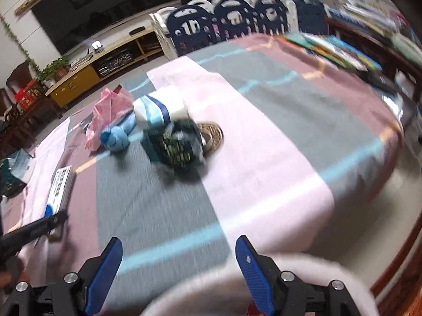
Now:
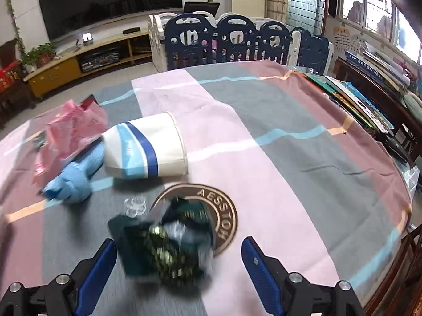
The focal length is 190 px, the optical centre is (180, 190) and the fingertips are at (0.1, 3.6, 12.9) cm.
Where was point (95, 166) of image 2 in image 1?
[130, 128]
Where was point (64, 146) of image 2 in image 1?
[107, 117]
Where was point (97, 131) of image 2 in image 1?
[127, 106]
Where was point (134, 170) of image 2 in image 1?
[155, 120]
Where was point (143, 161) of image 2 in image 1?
[160, 115]
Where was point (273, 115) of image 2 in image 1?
[253, 72]
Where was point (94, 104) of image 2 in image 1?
[122, 89]
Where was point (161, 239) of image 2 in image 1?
[170, 140]
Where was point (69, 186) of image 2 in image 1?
[115, 136]
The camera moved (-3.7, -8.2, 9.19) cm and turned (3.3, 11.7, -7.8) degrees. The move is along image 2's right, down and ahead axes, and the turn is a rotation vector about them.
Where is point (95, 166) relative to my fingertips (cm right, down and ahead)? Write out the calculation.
Same point in image 1: (130, 128)
Lens distortion: too large to triangulate
Depth by eye ≈ 21.2 cm
Right of the camera ≈ -10.4 cm
Down from the camera ≈ -2.8 cm
From the fingertips = (right, down, depth) - fingertips = (-10.4, -2.8, 21.2) - (0.1, 3.6, 12.9) = (-10.5, -6.4, 8.3) cm
Would the fingertips close on that exact spot? no
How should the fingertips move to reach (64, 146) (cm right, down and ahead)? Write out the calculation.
Same point in image 1: (107, 117)
Lens distortion: too large to triangulate
Depth by eye ≈ 18.5 cm
Right of the camera ≈ -13.4 cm
Down from the camera ≈ -5.0 cm
From the fingertips = (right, down, depth) - fingertips = (-13.4, -5.0, 18.5) - (0.1, 3.6, 12.9) = (-13.5, -8.6, 5.6) cm
Would the fingertips close on that exact spot? no
